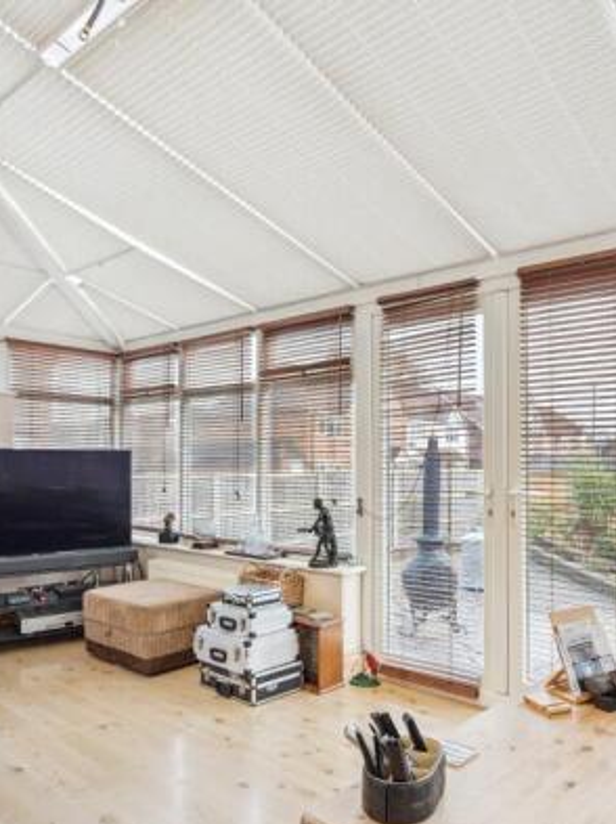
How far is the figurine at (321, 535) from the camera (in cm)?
344.4
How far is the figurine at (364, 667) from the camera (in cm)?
326.1
